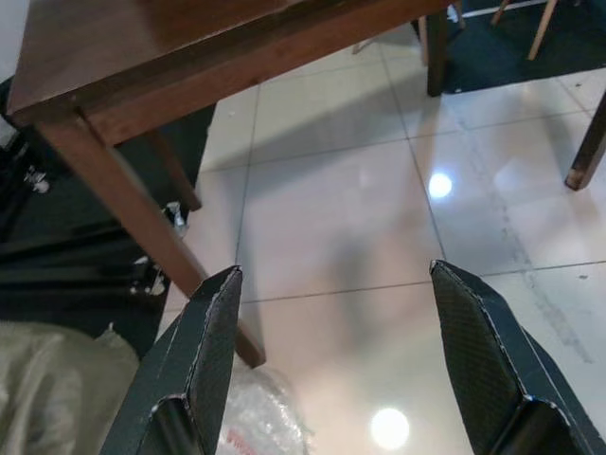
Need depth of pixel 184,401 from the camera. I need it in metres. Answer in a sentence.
In camera coordinates, pixel 184,401 has a depth of 0.068 m.
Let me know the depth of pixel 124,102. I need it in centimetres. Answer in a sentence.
Pixel 124,102 has a depth from the camera of 35.6 cm.
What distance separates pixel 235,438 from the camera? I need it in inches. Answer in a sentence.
Pixel 235,438 sits 22.8 in from the camera.
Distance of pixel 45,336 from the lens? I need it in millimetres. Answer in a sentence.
Measured from the camera, pixel 45,336 is 543 mm away.
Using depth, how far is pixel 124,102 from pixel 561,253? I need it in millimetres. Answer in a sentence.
The direct distance between pixel 124,102 and pixel 561,253 works out to 917 mm.
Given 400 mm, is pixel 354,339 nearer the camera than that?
Nope
